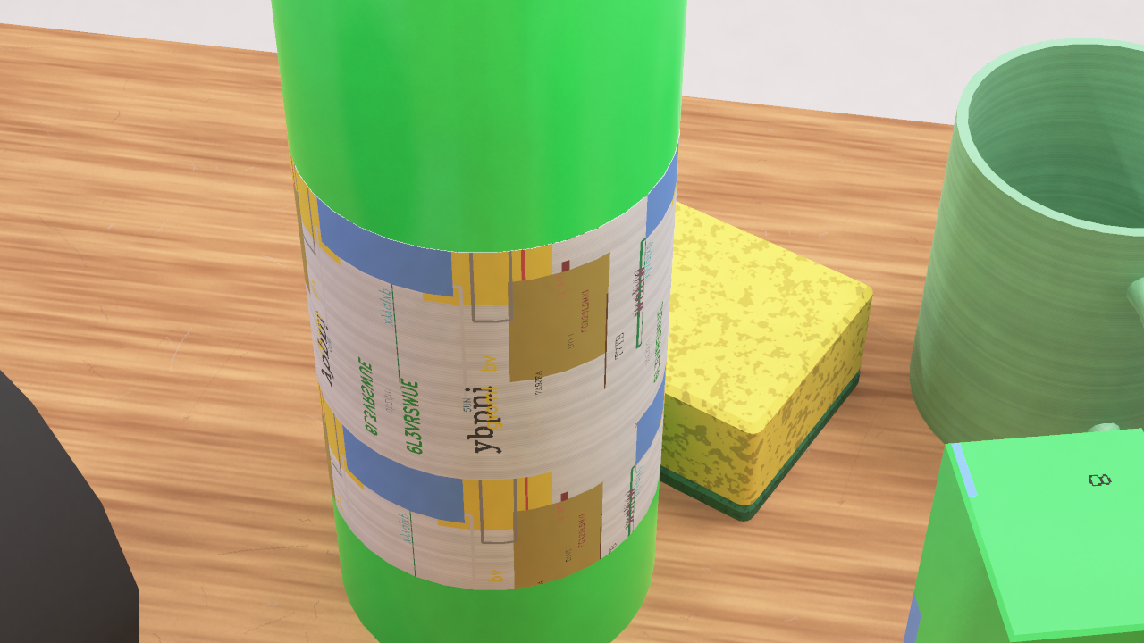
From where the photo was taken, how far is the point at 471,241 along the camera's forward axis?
407mm

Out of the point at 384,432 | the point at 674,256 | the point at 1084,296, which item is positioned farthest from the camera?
the point at 674,256

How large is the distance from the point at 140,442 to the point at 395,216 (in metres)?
0.202

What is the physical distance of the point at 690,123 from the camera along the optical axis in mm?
685

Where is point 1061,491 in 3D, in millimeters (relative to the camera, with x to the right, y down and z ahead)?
(84, 29, 336)

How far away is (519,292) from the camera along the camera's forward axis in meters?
0.419

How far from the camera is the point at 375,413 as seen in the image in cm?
45.6

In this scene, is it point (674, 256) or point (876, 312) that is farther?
point (876, 312)

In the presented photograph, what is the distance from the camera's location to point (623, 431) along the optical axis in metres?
0.470

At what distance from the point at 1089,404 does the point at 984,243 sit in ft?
0.187

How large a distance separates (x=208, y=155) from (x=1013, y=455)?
0.394 meters

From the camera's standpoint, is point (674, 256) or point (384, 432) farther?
point (674, 256)

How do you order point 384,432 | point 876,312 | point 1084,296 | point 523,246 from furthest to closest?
point 876,312, point 1084,296, point 384,432, point 523,246

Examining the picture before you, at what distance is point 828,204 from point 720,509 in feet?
0.461

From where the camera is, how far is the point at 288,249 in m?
0.638

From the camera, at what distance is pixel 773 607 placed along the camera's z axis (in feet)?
1.761

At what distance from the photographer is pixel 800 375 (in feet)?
1.787

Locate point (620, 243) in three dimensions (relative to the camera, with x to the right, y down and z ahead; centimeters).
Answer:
(1.1, -1.7, 42.4)

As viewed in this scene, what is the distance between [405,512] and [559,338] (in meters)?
0.072

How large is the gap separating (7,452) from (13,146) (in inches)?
14.14

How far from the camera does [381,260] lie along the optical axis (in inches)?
16.46

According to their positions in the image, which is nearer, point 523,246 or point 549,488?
point 523,246

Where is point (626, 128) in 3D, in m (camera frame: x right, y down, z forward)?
(0.011, -0.040, 0.402)
